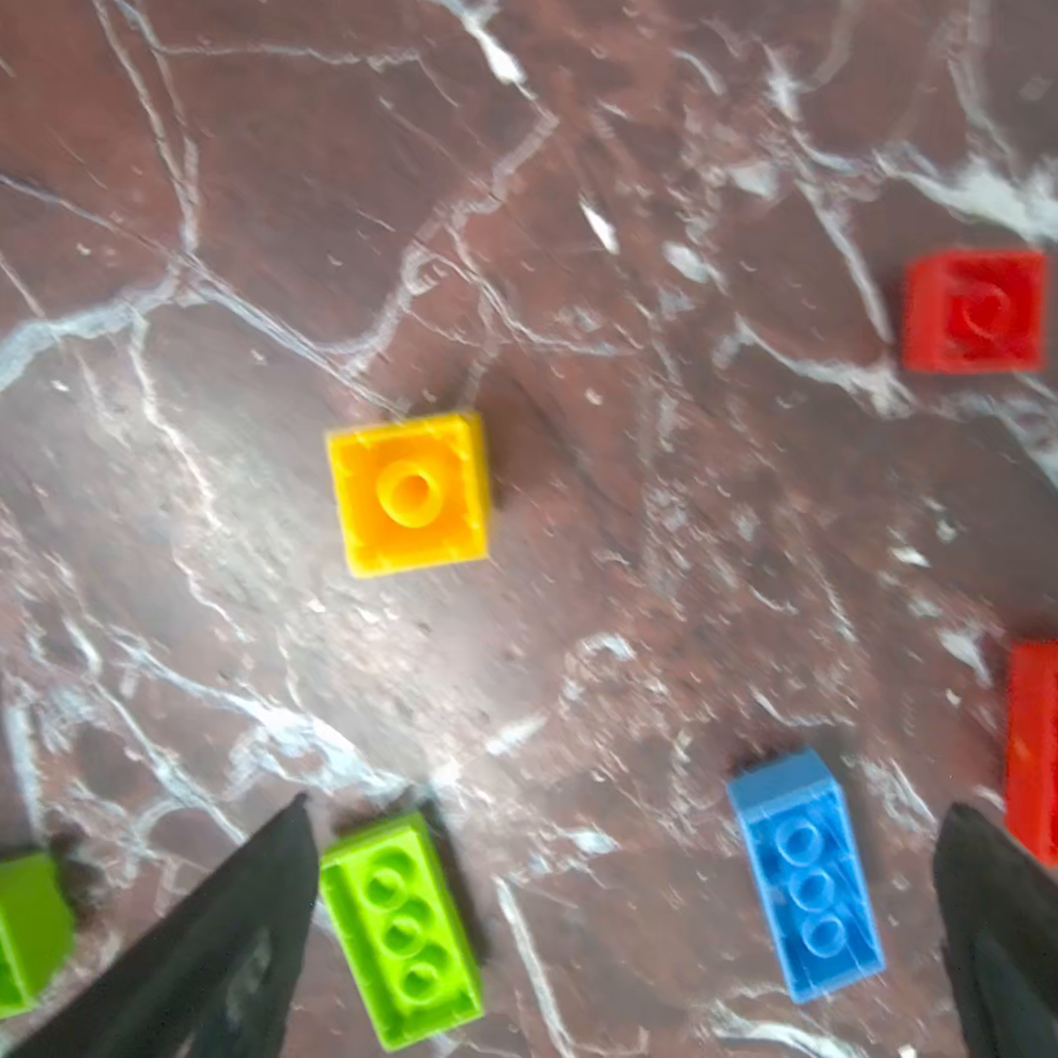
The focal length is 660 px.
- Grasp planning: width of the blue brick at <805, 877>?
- 3.4 cm
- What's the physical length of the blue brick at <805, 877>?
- 7.3 cm
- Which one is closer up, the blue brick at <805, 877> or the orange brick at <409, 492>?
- The orange brick
